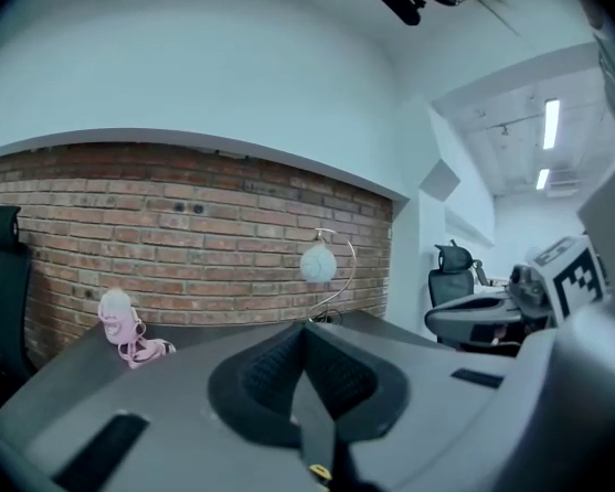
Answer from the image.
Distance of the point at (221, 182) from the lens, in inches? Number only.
22.4

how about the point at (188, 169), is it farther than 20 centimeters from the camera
yes

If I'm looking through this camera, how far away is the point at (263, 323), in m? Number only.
0.649

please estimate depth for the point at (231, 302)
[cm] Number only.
59.5

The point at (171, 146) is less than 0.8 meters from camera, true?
yes

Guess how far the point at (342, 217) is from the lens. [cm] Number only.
82.9

